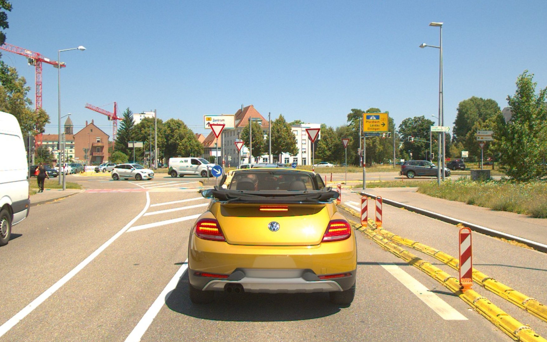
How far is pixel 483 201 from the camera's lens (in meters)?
17.3

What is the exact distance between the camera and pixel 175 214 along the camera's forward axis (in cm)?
1536

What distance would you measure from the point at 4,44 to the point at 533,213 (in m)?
27.6

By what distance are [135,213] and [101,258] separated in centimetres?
820

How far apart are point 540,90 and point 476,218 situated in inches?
715

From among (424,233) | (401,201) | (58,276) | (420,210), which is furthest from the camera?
(401,201)

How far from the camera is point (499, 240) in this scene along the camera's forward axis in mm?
10438

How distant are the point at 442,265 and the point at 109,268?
199 inches

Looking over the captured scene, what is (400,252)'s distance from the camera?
28.6 ft

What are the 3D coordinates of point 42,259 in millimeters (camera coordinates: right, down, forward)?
(-3840, 1397, 8549)

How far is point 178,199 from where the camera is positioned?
71.5ft

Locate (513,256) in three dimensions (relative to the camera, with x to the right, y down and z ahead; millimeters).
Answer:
(4087, 1379, 8684)

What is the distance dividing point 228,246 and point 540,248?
708 cm

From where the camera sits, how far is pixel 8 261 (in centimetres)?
847

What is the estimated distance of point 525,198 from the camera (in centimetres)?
1546

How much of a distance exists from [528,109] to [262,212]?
27.3 metres

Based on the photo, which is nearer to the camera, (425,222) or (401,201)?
(425,222)

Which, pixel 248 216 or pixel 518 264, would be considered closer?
pixel 248 216

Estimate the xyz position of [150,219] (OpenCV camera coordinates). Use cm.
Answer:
(-342, 130, 1434)

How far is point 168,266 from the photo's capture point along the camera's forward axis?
7.63 m

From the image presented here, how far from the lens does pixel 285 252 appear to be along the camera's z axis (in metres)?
4.80

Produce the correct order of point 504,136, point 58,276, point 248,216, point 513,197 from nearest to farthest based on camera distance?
point 248,216
point 58,276
point 513,197
point 504,136

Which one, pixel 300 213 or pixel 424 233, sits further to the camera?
pixel 424 233
